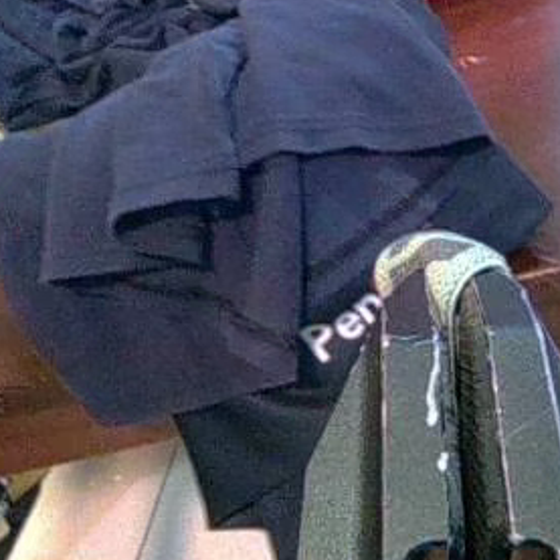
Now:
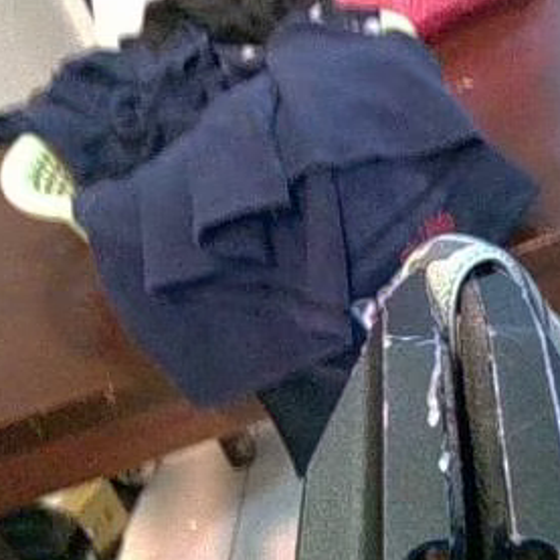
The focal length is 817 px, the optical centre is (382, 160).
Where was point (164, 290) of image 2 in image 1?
[65, 283]
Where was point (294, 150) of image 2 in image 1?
[252, 127]
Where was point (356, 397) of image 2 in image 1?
on the gripper
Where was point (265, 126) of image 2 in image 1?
[221, 92]
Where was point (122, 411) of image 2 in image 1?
[10, 410]
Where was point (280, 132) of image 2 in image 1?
[238, 101]
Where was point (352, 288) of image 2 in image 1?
[306, 309]
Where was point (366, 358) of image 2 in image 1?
on the gripper
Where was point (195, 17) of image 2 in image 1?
out of view
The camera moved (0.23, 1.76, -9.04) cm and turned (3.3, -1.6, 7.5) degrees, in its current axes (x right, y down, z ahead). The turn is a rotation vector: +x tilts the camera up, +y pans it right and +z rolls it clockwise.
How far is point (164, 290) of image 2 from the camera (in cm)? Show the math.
Match in image 1: (65, 283)
Lens distortion: small
With the camera's turn undone = (65, 283) rotated by (-3.3, 1.6, -7.5) degrees = (109, 369)
Parallax in y = 369 − 290 = 79 px
Pixels from centre = 369 − 160 = 209 px
Depth = (focal length × move down − pixels from centre × move ahead) / parallax = (817 × 1.76 − 209 × (-9.04)) / 79 = (1437.92 − (-1889.36)) / 79 = 3327.28 / 79 = 42.1 cm
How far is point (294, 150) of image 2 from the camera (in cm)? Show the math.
Match in image 1: (252, 127)
Lens distortion: small
With the camera's turn undone = (252, 127) rotated by (-3.3, 1.6, -7.5) degrees = (275, 190)
Parallax in y = 190 − 150 = 40 px
Pixels from centre = 190 − 160 = 30 px
Depth = (focal length × move down − pixels from centre × move ahead) / parallax = (817 × 1.76 − 30 × (-9.04)) / 40 = (1437.92 − (-271.2)) / 40 = 1709.12 / 40 = 42.7 cm
